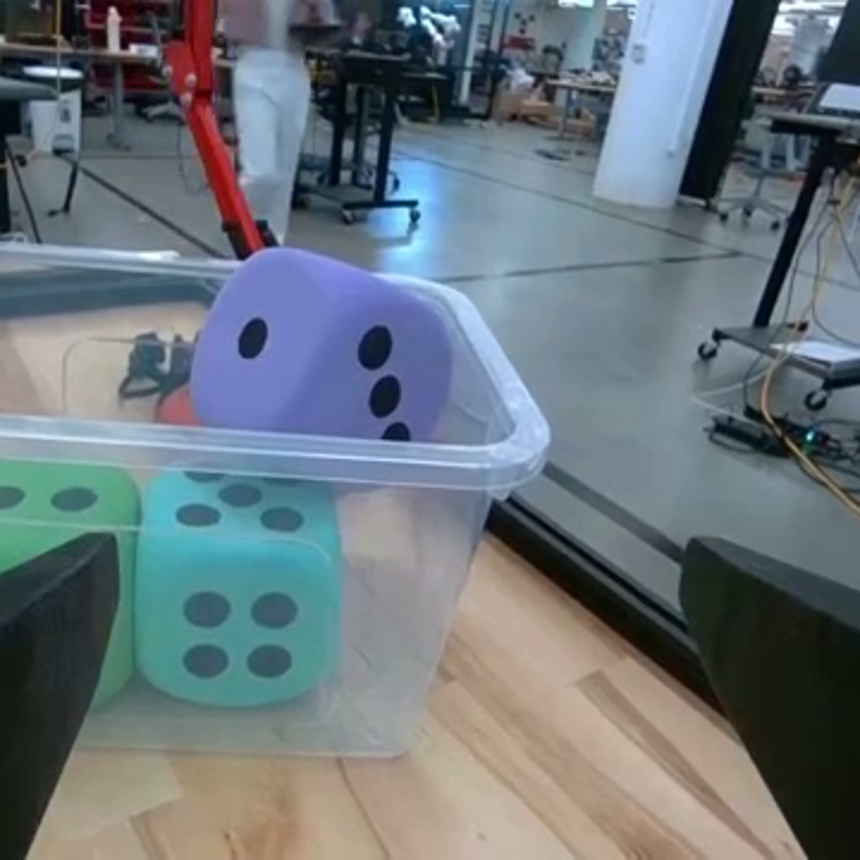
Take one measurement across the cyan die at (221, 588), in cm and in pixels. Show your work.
Physical size ≈ 6.7 cm
Endpoints: (134, 588), (340, 588)
Size in the image = 340 - 134 = 206 px
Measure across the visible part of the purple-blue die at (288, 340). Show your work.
Physical size ≈ 10.5 cm
Endpoints: (199, 334), (449, 352)
Size in the image = √((449 - 199)² + (352 - 334)²) = 251 px
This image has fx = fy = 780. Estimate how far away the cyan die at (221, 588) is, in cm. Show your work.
Depth = focal length × physical size / size in the image = 780 × 6.7 / 206 = 25.4 cm
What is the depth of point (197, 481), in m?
0.23
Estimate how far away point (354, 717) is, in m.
0.29
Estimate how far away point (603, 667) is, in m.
0.37
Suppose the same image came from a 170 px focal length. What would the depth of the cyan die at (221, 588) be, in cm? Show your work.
Depth = focal length × physical size / size in the image = 170 × 6.7 / 206 = 5.5 cm
